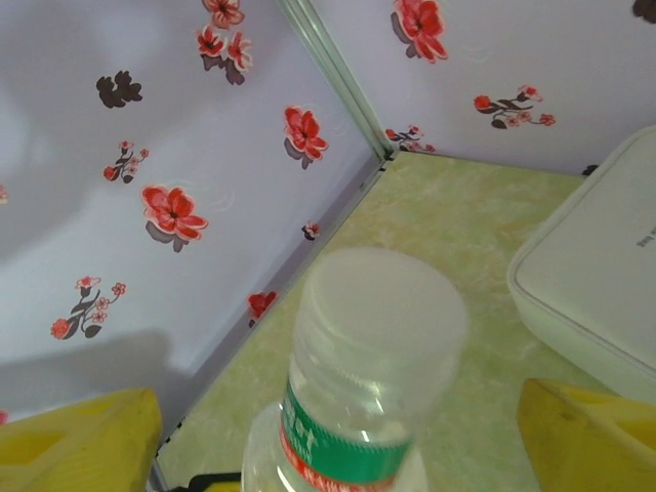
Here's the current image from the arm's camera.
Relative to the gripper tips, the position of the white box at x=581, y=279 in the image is higher.
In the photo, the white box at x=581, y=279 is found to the right of the gripper.
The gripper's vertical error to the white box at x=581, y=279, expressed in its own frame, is 4.4 inches down.
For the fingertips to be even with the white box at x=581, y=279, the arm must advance 10.1 inches.
